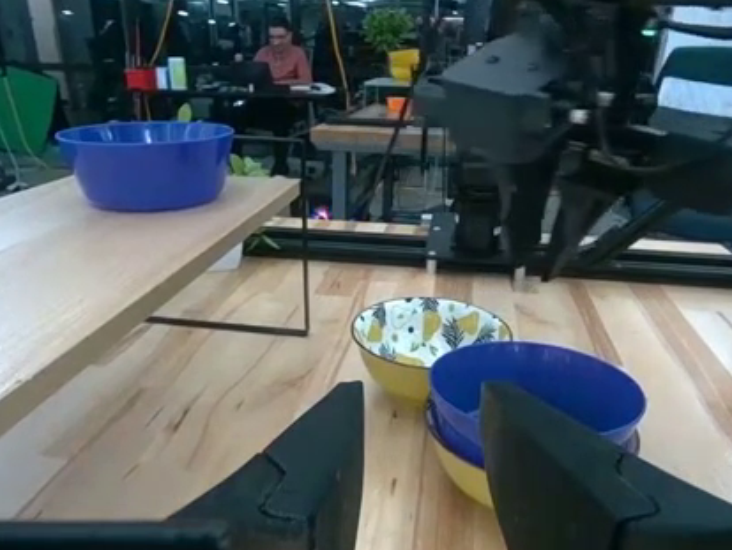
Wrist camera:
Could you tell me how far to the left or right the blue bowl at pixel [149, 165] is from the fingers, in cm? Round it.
left 16
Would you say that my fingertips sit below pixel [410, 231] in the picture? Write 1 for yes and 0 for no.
1
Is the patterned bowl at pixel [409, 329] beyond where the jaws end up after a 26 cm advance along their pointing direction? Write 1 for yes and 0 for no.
1
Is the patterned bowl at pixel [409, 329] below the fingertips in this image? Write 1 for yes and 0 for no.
0
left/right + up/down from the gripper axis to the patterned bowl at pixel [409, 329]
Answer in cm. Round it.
right 2; down 13
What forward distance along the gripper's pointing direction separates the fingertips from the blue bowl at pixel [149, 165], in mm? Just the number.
276
